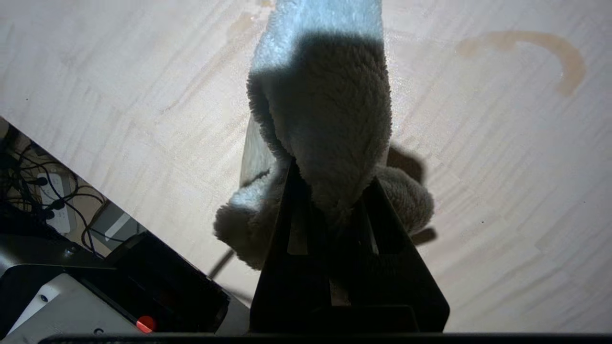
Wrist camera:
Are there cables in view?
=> Yes, at the left edge.
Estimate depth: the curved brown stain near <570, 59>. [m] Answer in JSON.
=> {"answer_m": 0.210}
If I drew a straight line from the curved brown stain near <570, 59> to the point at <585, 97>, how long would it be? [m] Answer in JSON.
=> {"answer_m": 0.030}
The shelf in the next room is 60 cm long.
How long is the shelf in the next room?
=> 60 cm.
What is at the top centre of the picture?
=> It is a fuzzy, plush item, like a soft toy.
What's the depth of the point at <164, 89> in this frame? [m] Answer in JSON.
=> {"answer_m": 0.233}
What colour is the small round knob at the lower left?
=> Red.
